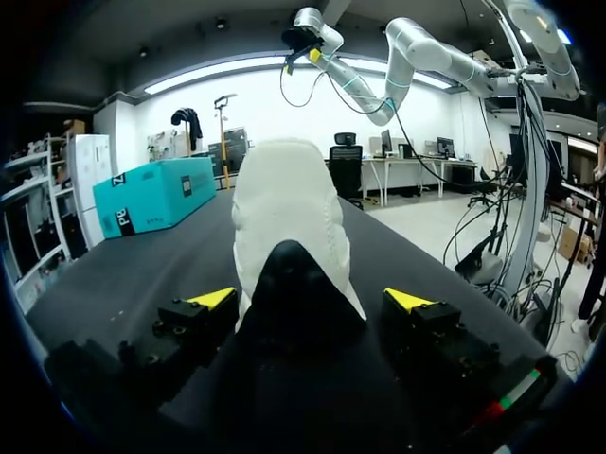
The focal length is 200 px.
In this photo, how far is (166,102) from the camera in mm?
2383

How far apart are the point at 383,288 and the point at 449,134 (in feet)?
16.254

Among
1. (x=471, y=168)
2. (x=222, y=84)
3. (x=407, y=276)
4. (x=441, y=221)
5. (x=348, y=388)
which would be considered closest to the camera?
(x=348, y=388)

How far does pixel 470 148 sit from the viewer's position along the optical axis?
122.17 inches

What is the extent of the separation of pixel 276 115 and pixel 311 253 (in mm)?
3294

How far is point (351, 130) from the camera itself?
3.117 meters

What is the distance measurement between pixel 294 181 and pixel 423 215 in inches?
114.55

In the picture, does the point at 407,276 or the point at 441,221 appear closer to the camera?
the point at 407,276

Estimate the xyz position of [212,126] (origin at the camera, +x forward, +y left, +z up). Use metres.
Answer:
(2.726, 1.551, 1.576)

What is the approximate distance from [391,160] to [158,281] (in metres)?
3.284

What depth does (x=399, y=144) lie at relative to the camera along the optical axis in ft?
9.742

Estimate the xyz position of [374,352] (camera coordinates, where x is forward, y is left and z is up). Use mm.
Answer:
(100, -42, -81)

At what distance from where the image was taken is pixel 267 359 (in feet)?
0.330

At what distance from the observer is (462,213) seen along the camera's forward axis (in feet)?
8.016

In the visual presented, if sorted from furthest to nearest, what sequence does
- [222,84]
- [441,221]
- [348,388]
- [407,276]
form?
1. [222,84]
2. [441,221]
3. [407,276]
4. [348,388]

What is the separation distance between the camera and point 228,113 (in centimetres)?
269.4

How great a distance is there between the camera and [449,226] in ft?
6.747

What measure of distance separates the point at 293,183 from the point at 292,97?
3.384m

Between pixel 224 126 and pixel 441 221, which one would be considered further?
pixel 224 126

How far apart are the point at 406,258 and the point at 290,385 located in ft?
0.573

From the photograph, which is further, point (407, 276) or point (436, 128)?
point (436, 128)

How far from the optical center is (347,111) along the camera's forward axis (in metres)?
2.998

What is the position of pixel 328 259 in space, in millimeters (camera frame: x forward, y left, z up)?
(90, -9, -17)
